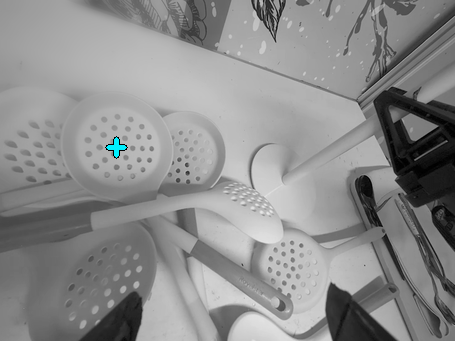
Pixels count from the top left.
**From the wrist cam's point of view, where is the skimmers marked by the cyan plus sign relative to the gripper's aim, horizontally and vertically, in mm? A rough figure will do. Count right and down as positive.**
(-125, -18)

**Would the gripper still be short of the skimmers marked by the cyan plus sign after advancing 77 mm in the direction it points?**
Yes

